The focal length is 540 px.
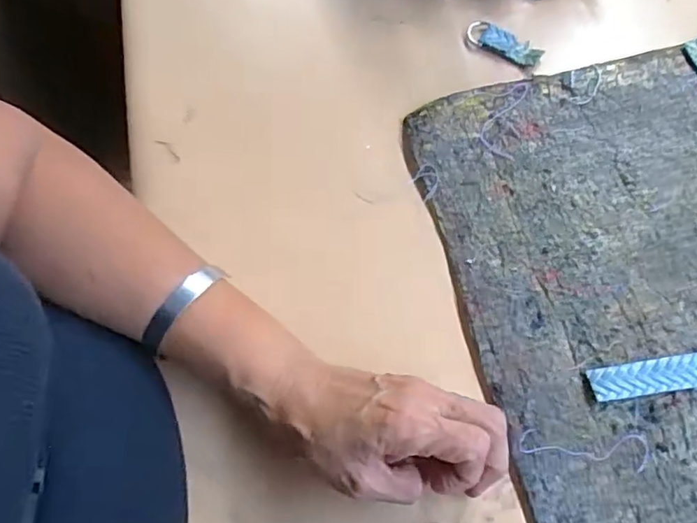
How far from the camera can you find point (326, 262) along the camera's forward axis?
39.1 centimetres

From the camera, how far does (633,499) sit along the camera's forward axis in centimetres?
27.0

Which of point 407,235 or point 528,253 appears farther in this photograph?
point 407,235

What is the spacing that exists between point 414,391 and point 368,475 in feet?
0.147

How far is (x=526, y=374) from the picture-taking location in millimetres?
304

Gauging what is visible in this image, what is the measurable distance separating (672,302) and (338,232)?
0.728 ft

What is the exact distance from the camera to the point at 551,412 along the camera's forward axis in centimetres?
29.3

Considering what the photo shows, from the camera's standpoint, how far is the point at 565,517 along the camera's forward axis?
0.271 meters

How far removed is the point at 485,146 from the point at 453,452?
0.701 feet

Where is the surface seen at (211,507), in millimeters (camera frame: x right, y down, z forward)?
(-70, 129, 293)

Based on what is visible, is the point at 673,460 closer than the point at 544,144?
Yes

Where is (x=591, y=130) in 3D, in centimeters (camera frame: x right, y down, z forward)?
(17.0, -9.2, 36.2)

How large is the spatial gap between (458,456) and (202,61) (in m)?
0.362

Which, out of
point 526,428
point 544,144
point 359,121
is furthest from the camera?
point 359,121

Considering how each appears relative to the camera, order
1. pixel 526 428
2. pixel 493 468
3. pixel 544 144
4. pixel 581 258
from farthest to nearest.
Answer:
pixel 544 144, pixel 581 258, pixel 526 428, pixel 493 468

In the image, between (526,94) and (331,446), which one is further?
(526,94)

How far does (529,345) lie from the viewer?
0.310 meters

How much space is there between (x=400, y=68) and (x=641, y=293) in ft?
0.785

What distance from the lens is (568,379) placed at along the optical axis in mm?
299

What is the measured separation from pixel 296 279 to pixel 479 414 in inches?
7.27

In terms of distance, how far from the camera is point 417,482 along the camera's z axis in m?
0.261

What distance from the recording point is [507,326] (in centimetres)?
31.6

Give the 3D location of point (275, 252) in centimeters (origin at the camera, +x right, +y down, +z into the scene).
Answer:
(-5.0, -0.6, 39.4)
